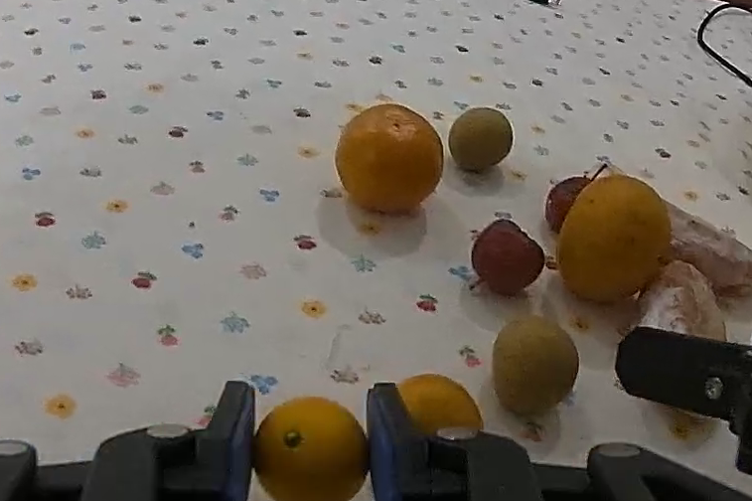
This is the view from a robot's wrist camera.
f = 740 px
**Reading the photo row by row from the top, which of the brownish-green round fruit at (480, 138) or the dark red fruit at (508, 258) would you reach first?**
The brownish-green round fruit.

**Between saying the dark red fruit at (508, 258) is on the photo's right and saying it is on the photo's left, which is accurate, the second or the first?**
The first.

